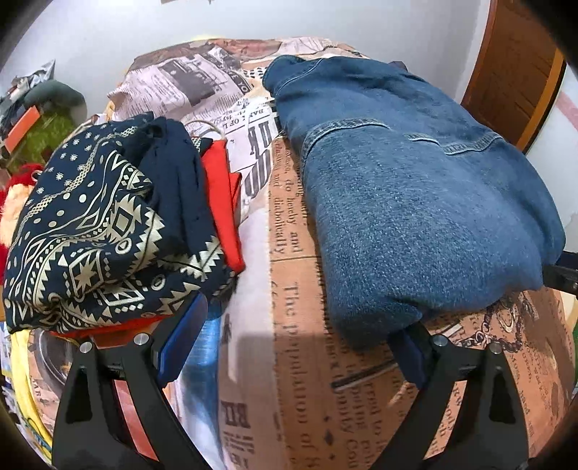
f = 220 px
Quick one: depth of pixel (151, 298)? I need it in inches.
approx. 4.6 inches
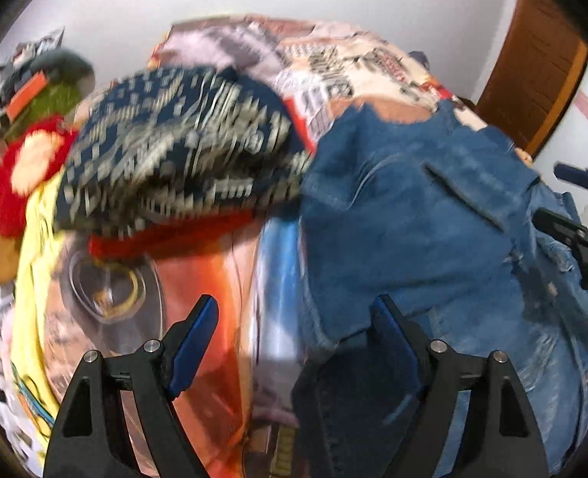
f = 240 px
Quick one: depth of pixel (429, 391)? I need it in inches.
approx. 1.9 inches
